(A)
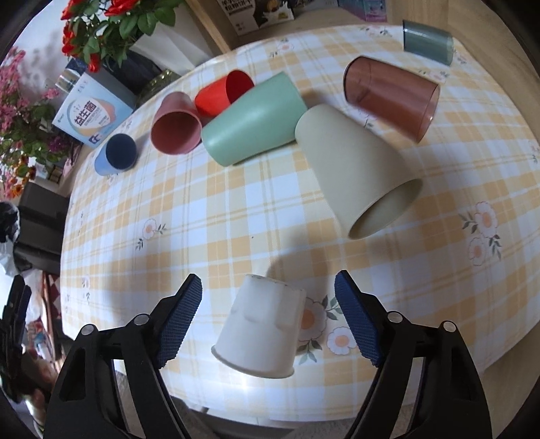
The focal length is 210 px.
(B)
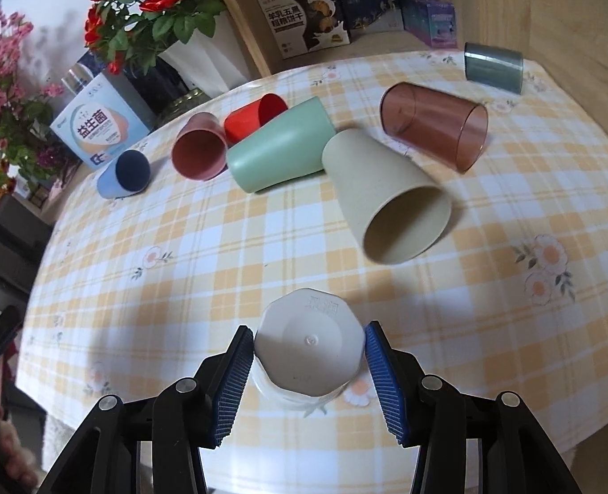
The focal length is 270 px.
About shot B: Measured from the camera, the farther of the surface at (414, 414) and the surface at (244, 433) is the surface at (244, 433).
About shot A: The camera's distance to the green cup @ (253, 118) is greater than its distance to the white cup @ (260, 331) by 5.3 cm.
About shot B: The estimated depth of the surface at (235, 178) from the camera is 25.7 cm.
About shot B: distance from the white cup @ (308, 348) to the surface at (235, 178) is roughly 20.1 cm
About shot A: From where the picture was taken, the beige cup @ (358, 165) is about 11.9 cm away.
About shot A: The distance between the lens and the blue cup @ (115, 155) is 29.3 cm.
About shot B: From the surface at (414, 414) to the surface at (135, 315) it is 29.9 cm.
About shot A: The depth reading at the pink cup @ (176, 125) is 26.6 cm.
